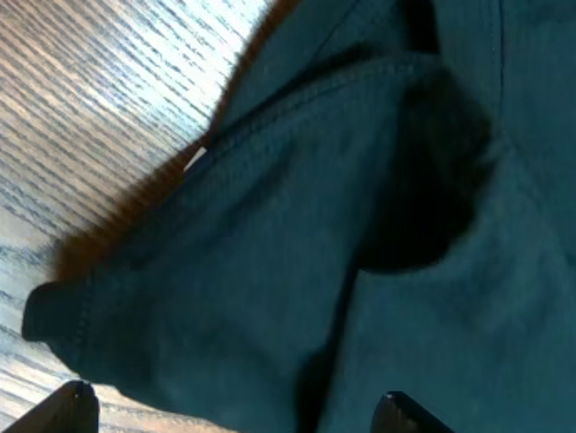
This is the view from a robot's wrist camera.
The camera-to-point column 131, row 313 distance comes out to 14.6 centimeters.
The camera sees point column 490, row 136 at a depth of 16.2 centimeters.
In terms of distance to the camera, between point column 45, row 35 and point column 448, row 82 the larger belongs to point column 448, row 82.
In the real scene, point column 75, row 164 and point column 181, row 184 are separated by 3.1 centimeters, point to point.
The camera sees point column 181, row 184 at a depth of 14.9 centimeters.
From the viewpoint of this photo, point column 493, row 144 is 16.2 centimeters away.
